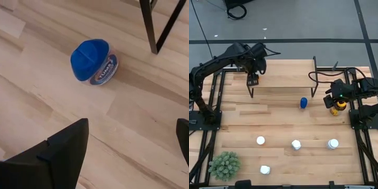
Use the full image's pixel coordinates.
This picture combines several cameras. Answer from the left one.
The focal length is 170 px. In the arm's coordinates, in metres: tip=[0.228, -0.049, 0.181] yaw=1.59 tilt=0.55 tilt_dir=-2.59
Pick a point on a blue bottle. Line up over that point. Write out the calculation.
Blue bottle: at (92, 62)
Where the gripper would land: (158, 117)
Offset right in the picture ≈ -0.082 m
Offset up in the picture ≈ 0.078 m
Picture right, in the arm's axes = (cos(yaw), sin(yaw)) = (cos(1.59), sin(1.59)) = (-0.019, 1.000)
Picture up, in the arm's axes = (-sin(yaw), cos(yaw)) = (-1.000, -0.019)
Move = offset right × picture right + offset up × picture up = -0.082 × (-0.019, 1.000) + 0.078 × (-1.000, -0.019) = (-0.076, -0.083) m
Goal = tip + move = (0.228, -0.049) + (-0.076, -0.083) = (0.152, -0.132) m
Distance to move = √((-0.076)² + (-0.083)²) = 0.113 m
Already lined up (within 0.02 m)? 0.113 ≥ 0.02, so no
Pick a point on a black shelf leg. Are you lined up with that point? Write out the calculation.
Black shelf leg: at (148, 25)
Where the gripper would land: (158, 117)
Offset right in the picture ≈ 0.000 m
Offset up in the picture ≈ 0.109 m
Picture right, in the arm's axes = (cos(yaw), sin(yaw)) = (cos(1.59), sin(1.59)) = (-0.019, 1.000)
Picture up, in the arm's axes = (-sin(yaw), cos(yaw)) = (-1.000, -0.019)
Move = offset right × picture right + offset up × picture up = 0.000 × (-0.019, 1.000) + 0.109 × (-1.000, -0.019) = (-0.109, -0.002) m
Goal = tip + move = (0.228, -0.049) + (-0.109, -0.002) = (0.119, -0.051) m
Distance to move = √((-0.109)² + (-0.002)²) = 0.109 m
Lined up (within 0.02 m)? 0.109 ≥ 0.02, so no
